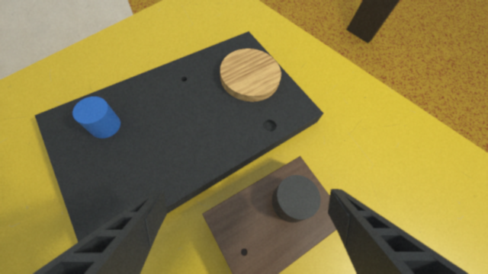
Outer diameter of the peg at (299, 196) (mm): 27
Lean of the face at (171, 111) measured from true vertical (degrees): 90
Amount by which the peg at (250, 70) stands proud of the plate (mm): 8
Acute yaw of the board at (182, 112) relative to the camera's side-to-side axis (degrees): 34
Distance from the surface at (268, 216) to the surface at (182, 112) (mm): 104
